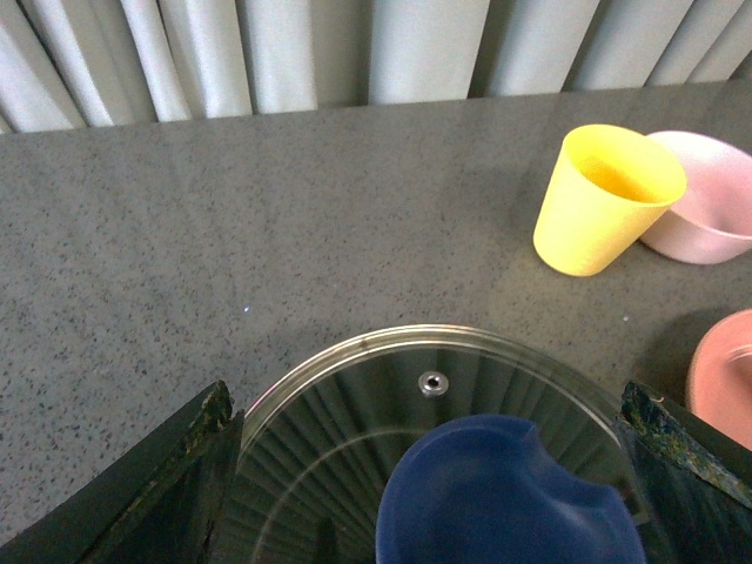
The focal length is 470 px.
Input: Reading the photo right to left like a line of Arabic text, do you come to the cup after or before the photo's centre?
Output: before
Input: Suppose the cup gets flicked horizontally so it crosses the whole picture before leaving. Does it go right or left?
Output: left
